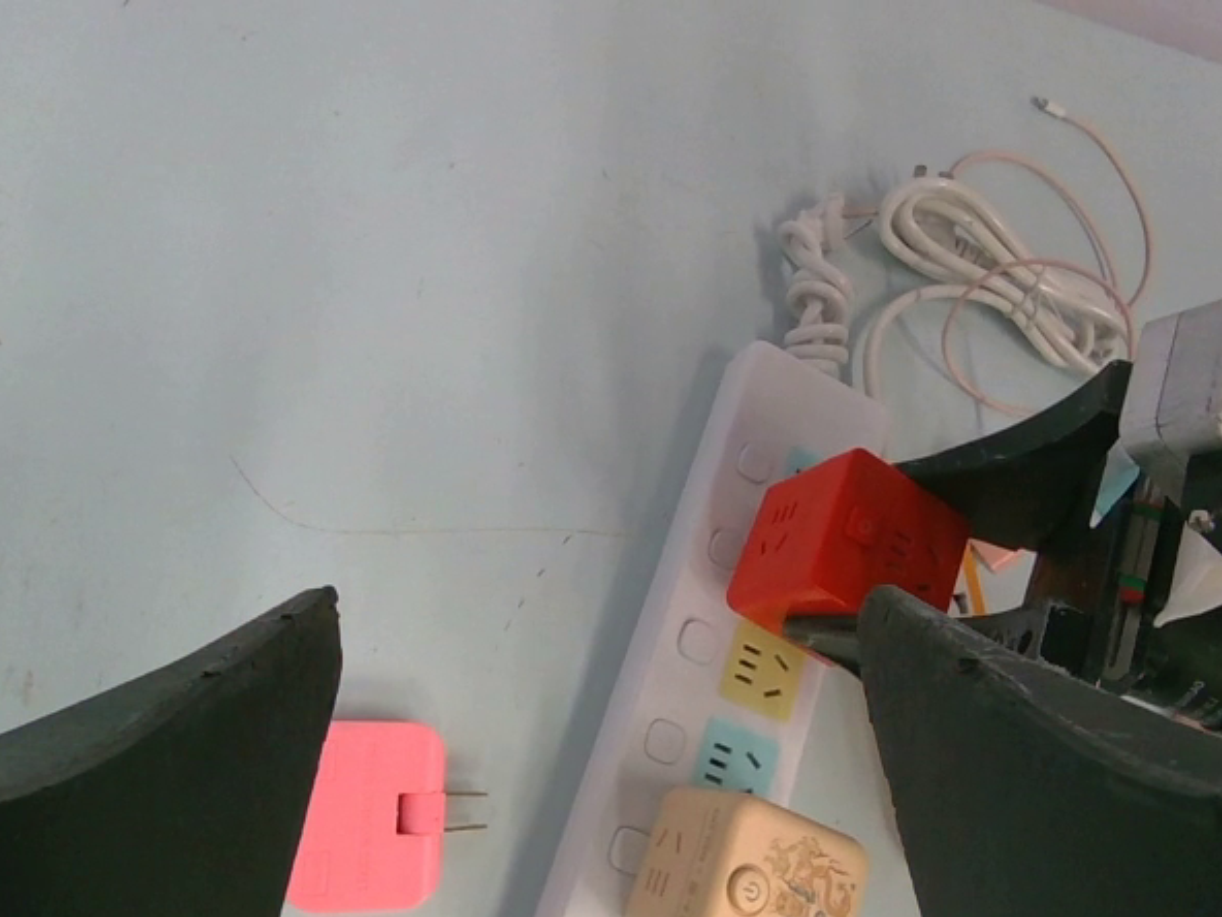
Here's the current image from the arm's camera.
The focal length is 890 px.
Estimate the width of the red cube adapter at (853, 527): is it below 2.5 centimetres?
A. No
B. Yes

A. No

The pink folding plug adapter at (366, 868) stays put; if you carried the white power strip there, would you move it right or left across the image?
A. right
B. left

B. left

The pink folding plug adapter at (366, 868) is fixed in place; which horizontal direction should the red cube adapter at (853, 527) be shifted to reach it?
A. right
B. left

B. left

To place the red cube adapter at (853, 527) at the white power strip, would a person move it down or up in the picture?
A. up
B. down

B. down

